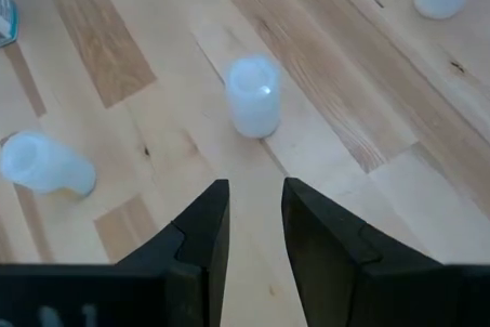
Q: How wide is the small translucent pale bluish-white bottle at <252, 83> where the fingers would close on it?
a. 0.053m
b. 0.031m
A: b. 0.031m
Q: Need depth of the small translucent pale bluish-white bottle at <252, 83> from the camera.
a. 0.202m
b. 0.139m
c. 0.096m
A: a. 0.202m
